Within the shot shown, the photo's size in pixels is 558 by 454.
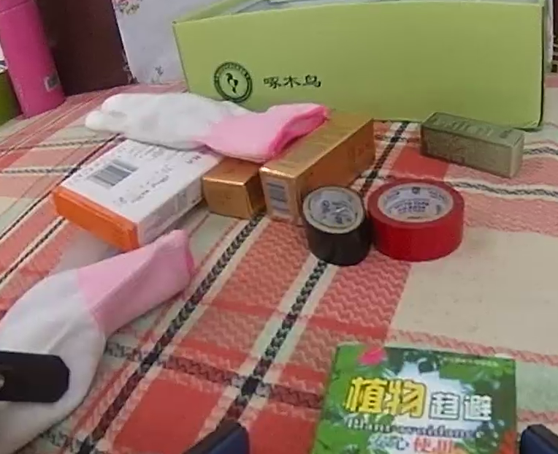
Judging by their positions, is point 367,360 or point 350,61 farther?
point 350,61

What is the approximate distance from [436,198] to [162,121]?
17.7 cm

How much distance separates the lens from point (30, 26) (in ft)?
2.065

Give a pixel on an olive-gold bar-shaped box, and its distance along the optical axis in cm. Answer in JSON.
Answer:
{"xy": [471, 142], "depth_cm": 30.4}

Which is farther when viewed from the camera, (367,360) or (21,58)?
(21,58)

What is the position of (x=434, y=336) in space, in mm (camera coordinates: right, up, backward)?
(60, -43, -203)

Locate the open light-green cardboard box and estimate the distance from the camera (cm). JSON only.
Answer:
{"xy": [380, 59], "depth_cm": 35.7}

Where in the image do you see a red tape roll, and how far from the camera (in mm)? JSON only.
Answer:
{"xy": [418, 220], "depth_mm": 240}

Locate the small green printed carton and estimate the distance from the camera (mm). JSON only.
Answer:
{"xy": [418, 447], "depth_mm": 123}

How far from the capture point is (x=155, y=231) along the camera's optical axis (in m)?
0.287

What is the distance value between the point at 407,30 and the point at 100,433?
0.294m

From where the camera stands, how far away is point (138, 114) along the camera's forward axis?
13.54 inches

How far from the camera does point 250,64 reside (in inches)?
15.97

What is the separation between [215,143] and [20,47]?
1.595 ft

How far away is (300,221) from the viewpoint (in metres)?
0.288

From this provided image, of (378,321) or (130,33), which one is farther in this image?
(130,33)

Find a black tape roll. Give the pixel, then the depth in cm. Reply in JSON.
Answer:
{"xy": [337, 228], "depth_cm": 24.8}

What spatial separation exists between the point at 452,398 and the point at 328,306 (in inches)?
3.96

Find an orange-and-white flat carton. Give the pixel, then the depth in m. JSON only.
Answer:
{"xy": [133, 198], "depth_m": 0.285}

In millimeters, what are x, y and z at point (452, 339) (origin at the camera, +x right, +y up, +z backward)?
(67, -43, -199)

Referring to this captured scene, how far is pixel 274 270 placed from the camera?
0.258 m

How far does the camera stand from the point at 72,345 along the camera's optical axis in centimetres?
20.8

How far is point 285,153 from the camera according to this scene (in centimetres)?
29.3
